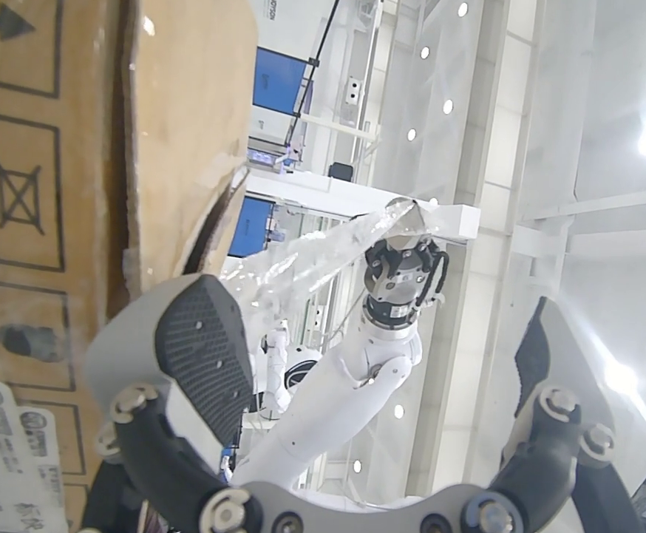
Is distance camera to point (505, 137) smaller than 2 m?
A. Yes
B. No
B
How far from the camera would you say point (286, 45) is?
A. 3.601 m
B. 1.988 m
A
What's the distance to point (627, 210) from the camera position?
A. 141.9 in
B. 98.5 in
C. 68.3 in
A
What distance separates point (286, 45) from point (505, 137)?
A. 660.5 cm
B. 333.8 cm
B
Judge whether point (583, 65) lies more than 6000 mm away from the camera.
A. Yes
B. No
B
